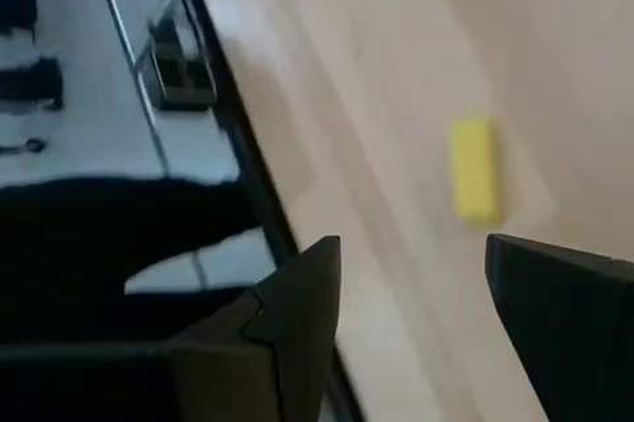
> What left-right shift would put the TCP in line with the block? I need it in mm. Write numbers in words.
right thirty-eight millimetres
> If I'm looking through this camera, how far away is the block? I need it in mm. Write numbers in words.
two hundred eighteen millimetres
